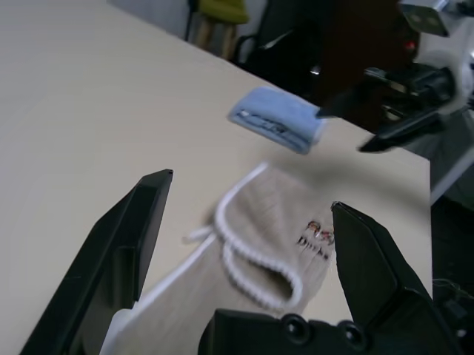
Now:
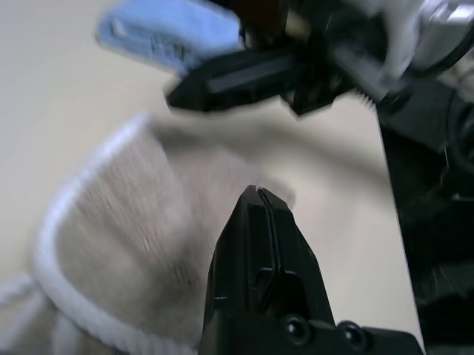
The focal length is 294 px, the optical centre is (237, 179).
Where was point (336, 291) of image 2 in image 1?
hidden
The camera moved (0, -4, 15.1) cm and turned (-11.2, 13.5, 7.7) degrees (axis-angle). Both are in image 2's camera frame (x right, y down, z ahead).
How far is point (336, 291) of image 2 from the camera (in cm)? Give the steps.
Same point in image 1: hidden, so can't triangulate
Estimated depth ~ 19.7 cm
